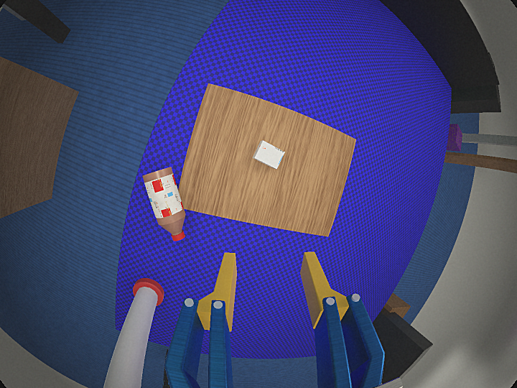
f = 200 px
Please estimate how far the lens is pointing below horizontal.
73°
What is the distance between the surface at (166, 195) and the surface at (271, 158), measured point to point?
0.239 m
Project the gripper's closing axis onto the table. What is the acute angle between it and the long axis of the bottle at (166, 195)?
76°
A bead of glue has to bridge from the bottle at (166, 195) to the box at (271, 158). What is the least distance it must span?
0.179 m
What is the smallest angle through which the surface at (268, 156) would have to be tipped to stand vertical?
90°
